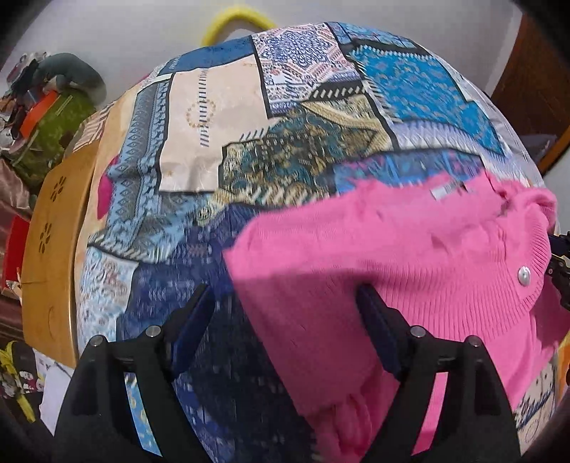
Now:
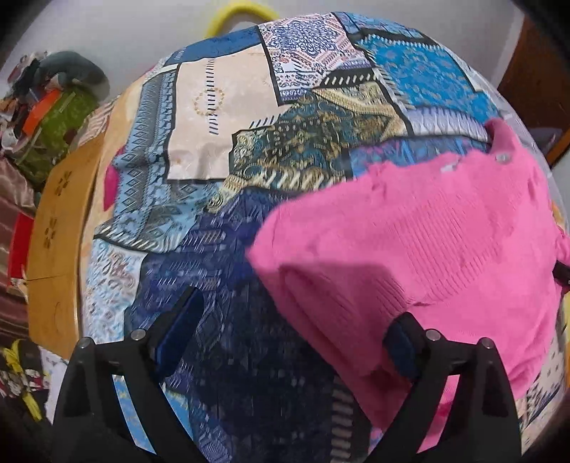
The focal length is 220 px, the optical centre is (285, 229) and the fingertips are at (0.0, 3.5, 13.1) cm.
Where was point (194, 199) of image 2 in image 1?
[184, 210]
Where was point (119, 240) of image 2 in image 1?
[112, 250]
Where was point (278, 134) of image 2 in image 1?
[265, 148]
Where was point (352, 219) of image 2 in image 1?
[329, 236]
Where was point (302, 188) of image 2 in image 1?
[286, 204]
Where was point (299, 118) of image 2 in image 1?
[287, 132]
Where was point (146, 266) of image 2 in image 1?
[137, 275]
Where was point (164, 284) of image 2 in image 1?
[155, 293]
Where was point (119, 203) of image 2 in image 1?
[113, 213]
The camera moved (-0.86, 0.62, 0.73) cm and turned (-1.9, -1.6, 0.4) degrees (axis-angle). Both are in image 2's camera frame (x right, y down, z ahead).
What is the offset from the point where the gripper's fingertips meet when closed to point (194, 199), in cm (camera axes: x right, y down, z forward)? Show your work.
Match in image 1: (184, 210)
Lens distortion: small
Corrected for the turn = (184, 210) rotated by (1.9, 1.6, -0.4) degrees = (191, 204)
Parallax in y = 204 - 199 = 5 px, too small to triangulate
Estimated depth ≈ 24.9 cm
Right of the camera ≈ -11.1 cm
Down from the camera ≈ -3.7 cm
From the fingertips = (right, down, depth) - fingertips = (-11.1, -3.7, 24.9) - (0.0, 3.5, 13.1) = (-11.1, -7.2, 11.8) cm
Between the fingers? no
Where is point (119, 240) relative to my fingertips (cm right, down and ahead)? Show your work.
Match in image 1: (112, 250)
Lens distortion: too large to triangulate
Estimated depth ≈ 20.1 cm
Right of the camera ≈ -19.3 cm
Down from the camera ≈ 1.3 cm
From the fingertips = (right, down, depth) - fingertips = (-19.3, 1.3, 20.1) - (0.0, 3.5, 13.1) = (-19.3, -2.2, 7.0) cm
Between the fingers? no
